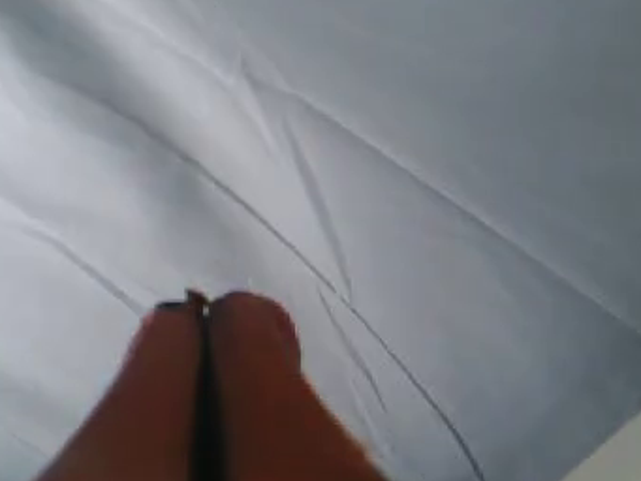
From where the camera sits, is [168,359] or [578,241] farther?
[578,241]

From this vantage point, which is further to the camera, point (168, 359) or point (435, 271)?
point (435, 271)

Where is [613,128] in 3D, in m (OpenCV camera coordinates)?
(0.221, -0.087, 0.734)

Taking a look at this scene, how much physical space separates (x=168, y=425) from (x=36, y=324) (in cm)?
89.7

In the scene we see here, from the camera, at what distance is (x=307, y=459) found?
0.271 feet

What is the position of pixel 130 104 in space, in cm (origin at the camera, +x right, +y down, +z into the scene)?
(-17.0, -12.2, 81.7)

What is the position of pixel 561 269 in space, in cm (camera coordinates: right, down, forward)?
(19.3, 2.1, 79.6)

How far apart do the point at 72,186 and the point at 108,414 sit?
806 millimetres

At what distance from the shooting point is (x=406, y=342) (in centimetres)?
86.6

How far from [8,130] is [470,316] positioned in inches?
17.81

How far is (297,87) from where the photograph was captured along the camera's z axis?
0.78 metres

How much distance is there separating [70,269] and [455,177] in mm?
381

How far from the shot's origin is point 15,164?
0.86m

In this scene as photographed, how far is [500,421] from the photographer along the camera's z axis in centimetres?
87.6

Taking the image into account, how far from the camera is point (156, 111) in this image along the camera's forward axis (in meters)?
0.82

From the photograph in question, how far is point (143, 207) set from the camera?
33.83 inches

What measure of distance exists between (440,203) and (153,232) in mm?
270

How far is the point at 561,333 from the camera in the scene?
0.82 m

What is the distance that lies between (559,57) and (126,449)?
68.6cm

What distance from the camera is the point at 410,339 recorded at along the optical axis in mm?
863
